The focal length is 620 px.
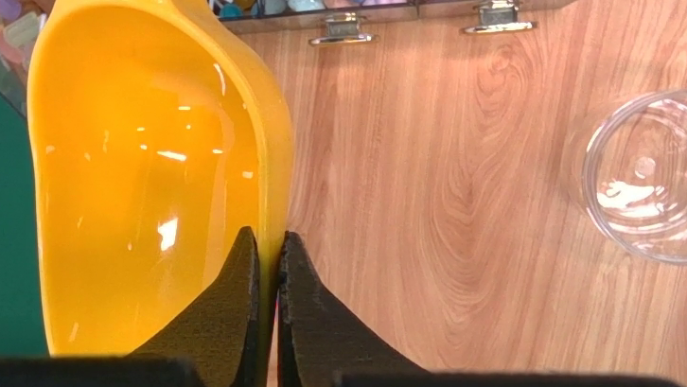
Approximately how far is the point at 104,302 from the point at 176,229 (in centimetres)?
2.6

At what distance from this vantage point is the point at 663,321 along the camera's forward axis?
0.374m

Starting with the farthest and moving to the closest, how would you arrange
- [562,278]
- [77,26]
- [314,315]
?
1. [562,278]
2. [77,26]
3. [314,315]

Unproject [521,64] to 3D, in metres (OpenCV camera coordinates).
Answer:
(0.101, -0.074, 0.362)

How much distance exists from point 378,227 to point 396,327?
0.214 feet

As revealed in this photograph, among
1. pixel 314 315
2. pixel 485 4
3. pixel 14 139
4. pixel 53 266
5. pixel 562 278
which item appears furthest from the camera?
pixel 14 139

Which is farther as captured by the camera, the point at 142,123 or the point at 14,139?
the point at 14,139

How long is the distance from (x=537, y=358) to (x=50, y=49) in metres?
0.345

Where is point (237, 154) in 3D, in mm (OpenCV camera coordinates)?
(-27, -10, 150)

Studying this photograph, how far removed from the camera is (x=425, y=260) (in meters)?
0.388

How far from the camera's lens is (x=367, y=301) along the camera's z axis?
398mm

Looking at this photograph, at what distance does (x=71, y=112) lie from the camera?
13.7cm

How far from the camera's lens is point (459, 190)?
0.379 meters

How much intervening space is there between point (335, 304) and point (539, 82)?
295 millimetres

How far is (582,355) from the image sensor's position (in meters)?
0.384

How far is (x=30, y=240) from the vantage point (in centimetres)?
41.3

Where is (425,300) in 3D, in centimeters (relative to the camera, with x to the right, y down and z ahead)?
(4.9, 6.6, 39.2)

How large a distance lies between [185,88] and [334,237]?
25.7 cm

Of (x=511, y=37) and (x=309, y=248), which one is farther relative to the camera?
(x=309, y=248)

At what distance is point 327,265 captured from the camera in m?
0.398

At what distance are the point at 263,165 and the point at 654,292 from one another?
0.322 m

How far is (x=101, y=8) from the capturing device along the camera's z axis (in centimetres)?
11.5

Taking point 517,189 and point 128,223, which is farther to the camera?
point 517,189
